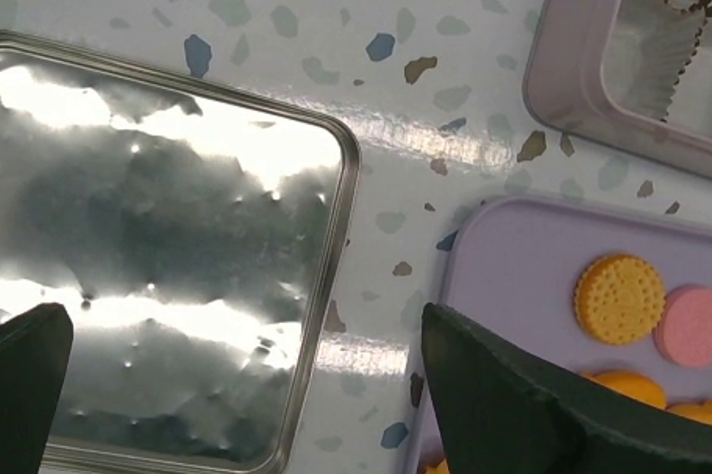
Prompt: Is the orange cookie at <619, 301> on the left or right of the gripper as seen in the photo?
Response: Confirmed: right.

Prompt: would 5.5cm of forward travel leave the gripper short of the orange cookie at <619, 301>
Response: yes

